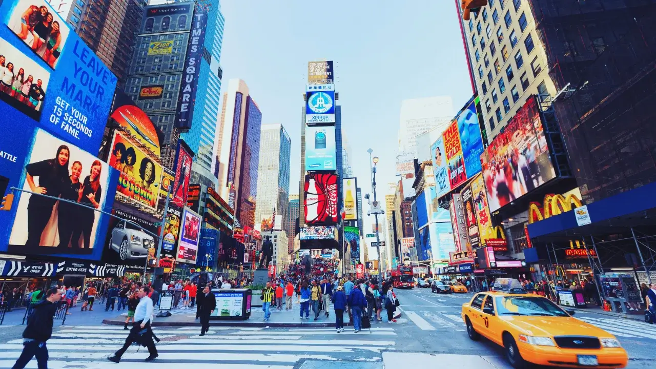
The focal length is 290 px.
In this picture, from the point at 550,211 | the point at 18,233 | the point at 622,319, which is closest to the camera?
the point at 622,319

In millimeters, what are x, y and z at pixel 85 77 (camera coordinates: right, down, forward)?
(-24858, -10998, 30000)

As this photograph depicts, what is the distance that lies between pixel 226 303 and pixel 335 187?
47.8 m

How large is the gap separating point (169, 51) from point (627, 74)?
292 ft

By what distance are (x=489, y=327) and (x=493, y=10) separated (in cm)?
4662

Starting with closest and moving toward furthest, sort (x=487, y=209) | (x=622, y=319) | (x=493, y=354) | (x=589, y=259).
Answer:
(x=493, y=354) → (x=622, y=319) → (x=589, y=259) → (x=487, y=209)

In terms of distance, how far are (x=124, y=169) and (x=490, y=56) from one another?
51105 mm

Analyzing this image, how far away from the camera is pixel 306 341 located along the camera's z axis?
940 centimetres

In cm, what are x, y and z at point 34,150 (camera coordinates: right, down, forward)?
(-2392, -278, 2388)

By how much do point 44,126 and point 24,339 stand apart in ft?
94.7

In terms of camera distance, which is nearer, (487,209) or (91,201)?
(91,201)

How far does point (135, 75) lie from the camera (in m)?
77.3

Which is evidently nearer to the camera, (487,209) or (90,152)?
(90,152)

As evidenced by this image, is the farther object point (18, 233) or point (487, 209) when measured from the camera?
point (487, 209)

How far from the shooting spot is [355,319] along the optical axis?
1109 centimetres

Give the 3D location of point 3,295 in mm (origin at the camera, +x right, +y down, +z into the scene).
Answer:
(-21410, 7362, 19344)

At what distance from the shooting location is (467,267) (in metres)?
43.1

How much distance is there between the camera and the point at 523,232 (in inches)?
1416

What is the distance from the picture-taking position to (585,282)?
20.0 meters

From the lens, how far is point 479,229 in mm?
45562

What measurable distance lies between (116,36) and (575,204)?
325ft

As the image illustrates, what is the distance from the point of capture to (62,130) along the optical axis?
89.8 feet

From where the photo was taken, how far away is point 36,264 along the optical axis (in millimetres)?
24297
